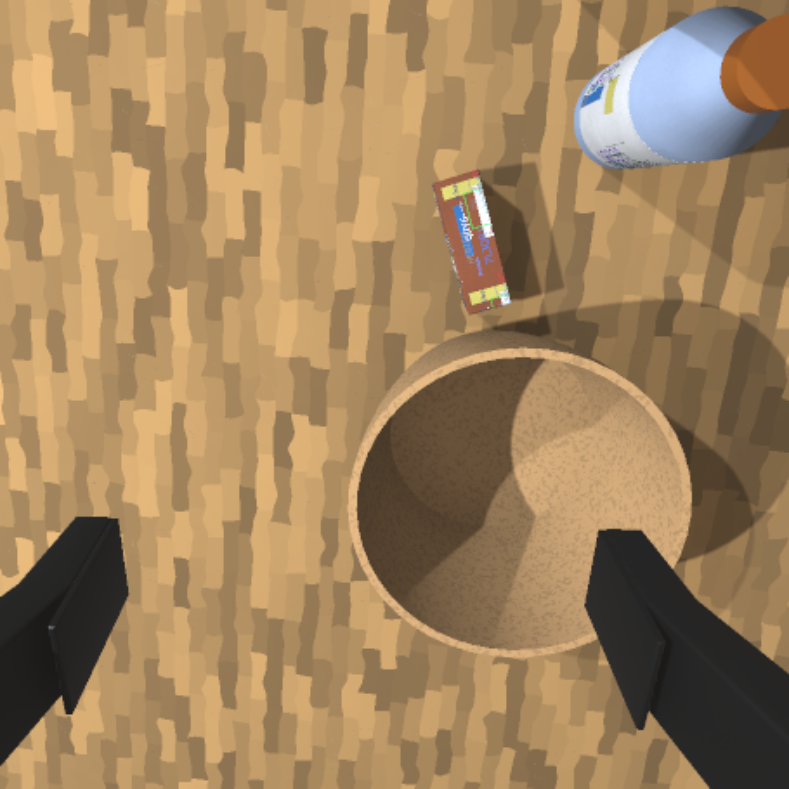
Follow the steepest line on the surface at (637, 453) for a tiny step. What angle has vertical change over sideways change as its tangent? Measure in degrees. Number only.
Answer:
83
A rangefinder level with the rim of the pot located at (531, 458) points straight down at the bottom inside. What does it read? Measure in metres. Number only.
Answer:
0.112
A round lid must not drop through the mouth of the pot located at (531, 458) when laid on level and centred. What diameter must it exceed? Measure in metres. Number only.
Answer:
0.160
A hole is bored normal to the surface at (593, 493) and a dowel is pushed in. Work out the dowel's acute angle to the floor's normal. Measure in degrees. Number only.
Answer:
80
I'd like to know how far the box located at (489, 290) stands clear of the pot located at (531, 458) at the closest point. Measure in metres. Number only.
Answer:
0.012
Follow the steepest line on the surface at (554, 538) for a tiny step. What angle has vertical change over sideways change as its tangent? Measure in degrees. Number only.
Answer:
80
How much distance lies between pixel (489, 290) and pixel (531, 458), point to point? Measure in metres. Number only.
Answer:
0.130
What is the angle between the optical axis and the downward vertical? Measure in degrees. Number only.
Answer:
17
